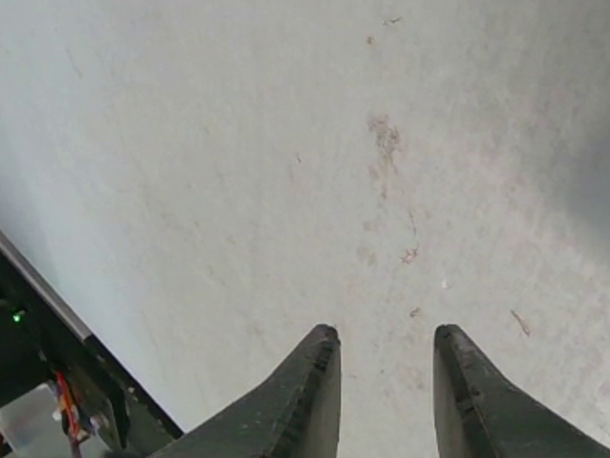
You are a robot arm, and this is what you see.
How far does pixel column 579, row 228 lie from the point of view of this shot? 0.145 m or so.
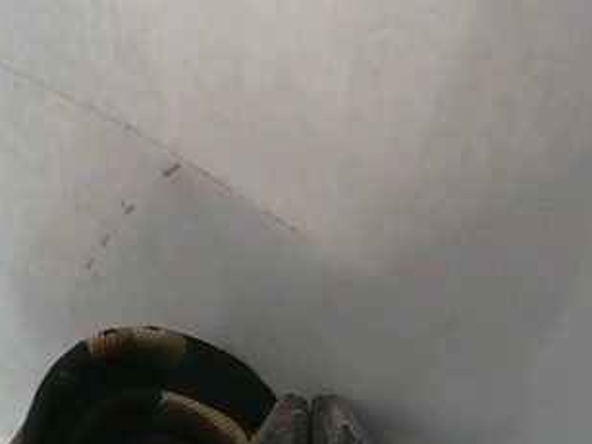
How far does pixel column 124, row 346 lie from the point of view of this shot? 0.159 m or so.
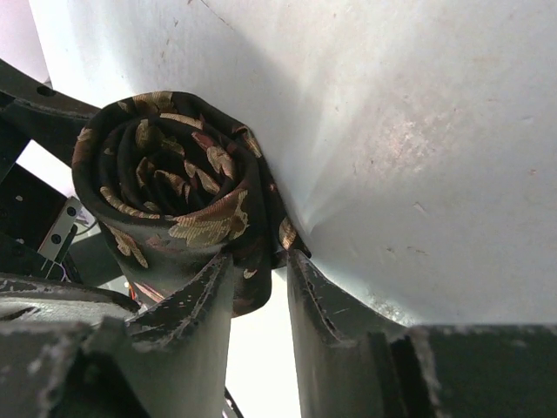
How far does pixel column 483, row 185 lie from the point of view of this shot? 0.084 m or so.
